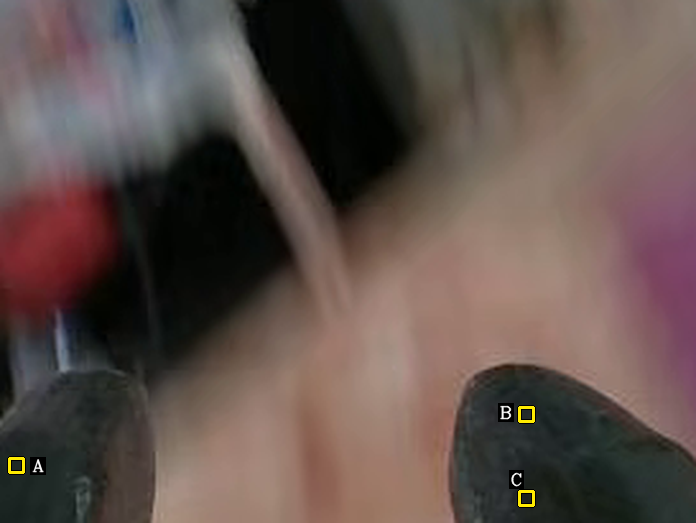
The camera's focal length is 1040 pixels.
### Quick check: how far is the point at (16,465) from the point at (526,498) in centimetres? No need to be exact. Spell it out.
Four centimetres.

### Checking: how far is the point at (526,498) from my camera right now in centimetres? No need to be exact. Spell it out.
Eight centimetres.

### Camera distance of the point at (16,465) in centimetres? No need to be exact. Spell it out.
Seven centimetres.

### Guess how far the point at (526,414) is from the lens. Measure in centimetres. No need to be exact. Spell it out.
Nine centimetres.

